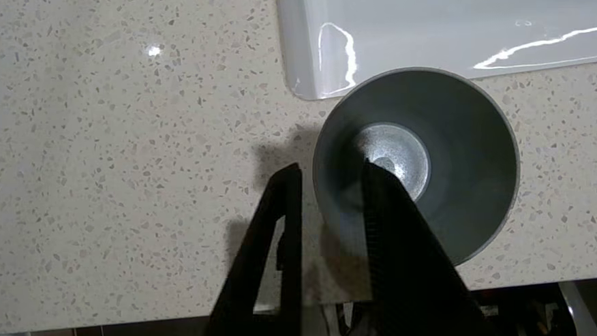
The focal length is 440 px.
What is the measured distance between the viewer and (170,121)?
286 millimetres

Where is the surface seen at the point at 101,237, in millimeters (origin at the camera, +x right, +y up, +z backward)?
(-131, -46, -288)

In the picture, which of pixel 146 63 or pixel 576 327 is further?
pixel 576 327

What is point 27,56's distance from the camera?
11.56 inches

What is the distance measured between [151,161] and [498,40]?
316 mm

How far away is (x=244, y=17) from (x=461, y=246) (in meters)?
0.194

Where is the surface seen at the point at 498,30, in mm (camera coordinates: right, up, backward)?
(178, 122, -404)

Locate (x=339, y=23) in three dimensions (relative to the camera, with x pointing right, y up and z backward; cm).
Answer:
(3.6, 12.8, -40.2)

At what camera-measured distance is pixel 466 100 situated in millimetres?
180

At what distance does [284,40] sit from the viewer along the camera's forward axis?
0.285 m

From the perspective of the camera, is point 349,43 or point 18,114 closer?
point 18,114

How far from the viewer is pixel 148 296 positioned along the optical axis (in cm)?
28.5

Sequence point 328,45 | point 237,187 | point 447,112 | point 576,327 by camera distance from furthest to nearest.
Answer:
point 576,327 > point 328,45 > point 237,187 > point 447,112

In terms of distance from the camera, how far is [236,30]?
284 millimetres

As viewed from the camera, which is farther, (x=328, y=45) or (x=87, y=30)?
(x=328, y=45)

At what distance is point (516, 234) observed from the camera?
0.267 m

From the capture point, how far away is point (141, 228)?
0.286 meters

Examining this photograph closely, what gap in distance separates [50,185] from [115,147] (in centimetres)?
5.2

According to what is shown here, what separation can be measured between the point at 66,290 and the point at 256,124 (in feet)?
0.560

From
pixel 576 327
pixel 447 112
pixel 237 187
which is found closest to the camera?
pixel 447 112

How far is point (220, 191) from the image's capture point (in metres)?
0.283

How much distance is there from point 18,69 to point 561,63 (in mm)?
424

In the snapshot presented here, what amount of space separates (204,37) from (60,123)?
0.111 metres
